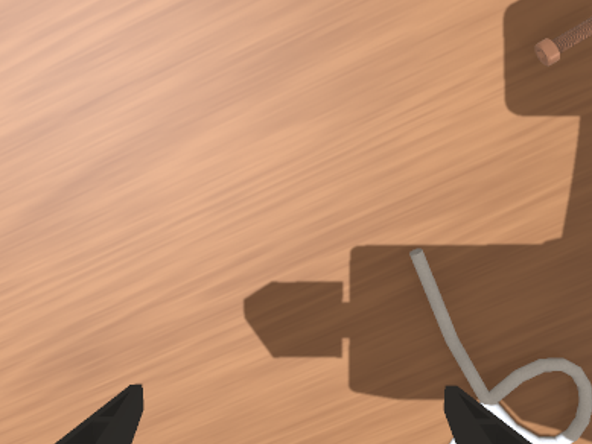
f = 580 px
Camera distance of the point at (388, 93)?
Answer: 8.7 inches.
Would you say the point at (264, 417) or the bolt @ (569, 38) is farther from the camera?
Answer: The point at (264, 417).
Estimate depth: the point at (445, 88).
Answer: 8.7 inches.
What is the distance between the point at (244, 52) and the bolt @ (569, 38), measured point to point?
Answer: 4.6 inches.
camera to the point at (524, 178) distance pls
Answer: 9.1 inches.
depth from camera for the point at (536, 215)
Answer: 9.3 inches.
